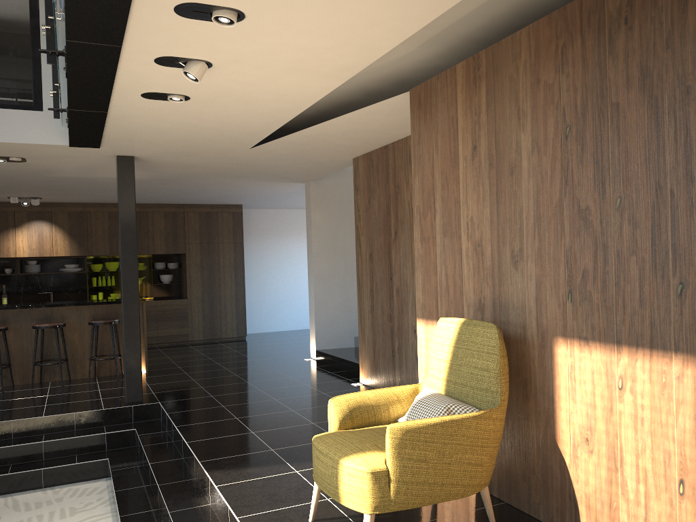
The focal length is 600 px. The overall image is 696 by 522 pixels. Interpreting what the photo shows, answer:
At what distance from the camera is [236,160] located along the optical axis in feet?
23.3

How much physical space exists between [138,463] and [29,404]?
189cm

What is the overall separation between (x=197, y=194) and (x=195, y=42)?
23.0 feet

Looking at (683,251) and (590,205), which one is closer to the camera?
(683,251)

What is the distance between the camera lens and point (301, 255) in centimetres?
1351

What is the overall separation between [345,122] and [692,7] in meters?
3.26

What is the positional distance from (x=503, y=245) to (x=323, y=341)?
19.4 ft

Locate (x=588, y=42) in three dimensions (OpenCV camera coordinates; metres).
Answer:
(1.15, -1.08, 2.87)

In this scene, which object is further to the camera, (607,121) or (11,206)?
(11,206)

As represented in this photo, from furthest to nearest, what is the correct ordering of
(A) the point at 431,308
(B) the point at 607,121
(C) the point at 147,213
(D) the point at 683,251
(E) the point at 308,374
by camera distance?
1. (C) the point at 147,213
2. (E) the point at 308,374
3. (A) the point at 431,308
4. (B) the point at 607,121
5. (D) the point at 683,251

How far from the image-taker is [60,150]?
6.16 meters

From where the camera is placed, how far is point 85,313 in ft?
26.9

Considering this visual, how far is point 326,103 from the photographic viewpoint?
589cm

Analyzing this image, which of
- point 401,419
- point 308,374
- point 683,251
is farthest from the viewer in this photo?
point 308,374

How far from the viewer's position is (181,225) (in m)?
11.6

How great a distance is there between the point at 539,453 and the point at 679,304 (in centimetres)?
121

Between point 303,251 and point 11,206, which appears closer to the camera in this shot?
point 11,206

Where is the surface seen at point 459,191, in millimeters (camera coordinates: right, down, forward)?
(717, -500, 3867)

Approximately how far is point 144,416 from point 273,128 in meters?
3.38

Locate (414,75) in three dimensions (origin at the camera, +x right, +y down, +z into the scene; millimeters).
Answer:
(561, -1638, 5101)

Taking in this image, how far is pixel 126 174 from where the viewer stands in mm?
6552

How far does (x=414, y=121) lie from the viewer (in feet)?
14.2

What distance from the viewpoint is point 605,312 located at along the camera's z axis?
284cm
